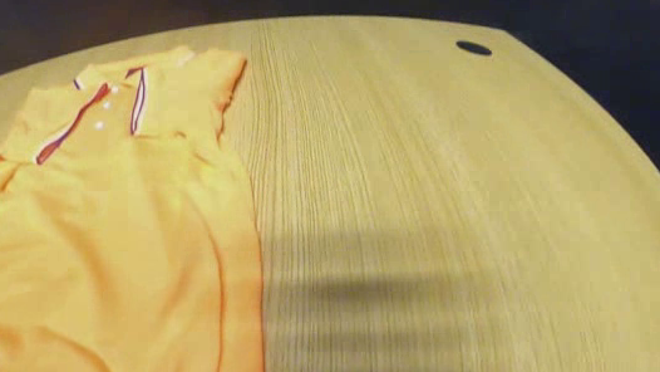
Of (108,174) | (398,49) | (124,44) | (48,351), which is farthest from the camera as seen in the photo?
(124,44)

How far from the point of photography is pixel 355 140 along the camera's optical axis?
0.334m

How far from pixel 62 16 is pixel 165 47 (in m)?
0.228

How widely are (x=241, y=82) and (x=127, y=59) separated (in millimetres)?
202

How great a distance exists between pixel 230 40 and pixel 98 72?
196 mm

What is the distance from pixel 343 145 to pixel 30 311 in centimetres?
26.8

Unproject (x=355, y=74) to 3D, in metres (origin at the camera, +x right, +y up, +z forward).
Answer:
(0.038, 0.141, 0.444)

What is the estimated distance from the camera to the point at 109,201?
0.266 metres

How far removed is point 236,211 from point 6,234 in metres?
0.184

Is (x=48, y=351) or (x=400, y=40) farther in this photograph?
(x=400, y=40)

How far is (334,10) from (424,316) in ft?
1.959

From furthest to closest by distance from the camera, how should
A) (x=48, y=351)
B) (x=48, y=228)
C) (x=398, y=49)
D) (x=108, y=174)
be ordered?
(x=398, y=49) > (x=108, y=174) > (x=48, y=228) > (x=48, y=351)

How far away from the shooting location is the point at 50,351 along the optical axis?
16.3 centimetres

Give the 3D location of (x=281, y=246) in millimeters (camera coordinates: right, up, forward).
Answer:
(-29, -42, 240)

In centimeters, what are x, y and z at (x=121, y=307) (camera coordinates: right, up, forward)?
(-11.5, -7.6, 19.3)

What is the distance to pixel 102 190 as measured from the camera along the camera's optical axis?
0.277 metres

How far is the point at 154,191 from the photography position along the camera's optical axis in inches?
10.77

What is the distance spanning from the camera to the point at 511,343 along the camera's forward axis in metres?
0.193

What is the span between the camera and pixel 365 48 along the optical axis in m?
0.518

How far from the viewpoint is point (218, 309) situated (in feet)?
0.646

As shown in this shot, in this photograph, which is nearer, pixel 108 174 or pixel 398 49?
pixel 108 174

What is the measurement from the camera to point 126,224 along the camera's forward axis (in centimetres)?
24.6

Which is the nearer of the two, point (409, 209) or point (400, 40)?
point (409, 209)
